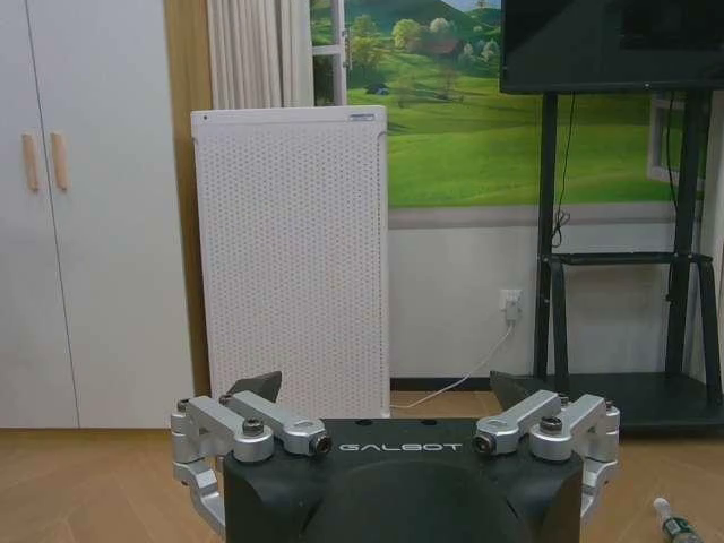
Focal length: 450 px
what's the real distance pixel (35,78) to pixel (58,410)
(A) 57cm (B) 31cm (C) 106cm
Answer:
C
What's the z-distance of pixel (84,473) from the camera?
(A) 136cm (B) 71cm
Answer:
A
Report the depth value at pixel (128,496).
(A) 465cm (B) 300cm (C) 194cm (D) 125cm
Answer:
D
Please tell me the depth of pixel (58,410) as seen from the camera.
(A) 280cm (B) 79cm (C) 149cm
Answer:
C
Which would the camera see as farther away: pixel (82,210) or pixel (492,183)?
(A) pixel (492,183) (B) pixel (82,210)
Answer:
A
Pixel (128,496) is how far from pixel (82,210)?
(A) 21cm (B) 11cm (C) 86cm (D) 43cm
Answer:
C
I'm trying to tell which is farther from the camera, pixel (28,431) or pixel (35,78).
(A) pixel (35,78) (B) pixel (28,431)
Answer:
B
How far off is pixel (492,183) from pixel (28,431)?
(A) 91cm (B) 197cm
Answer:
B
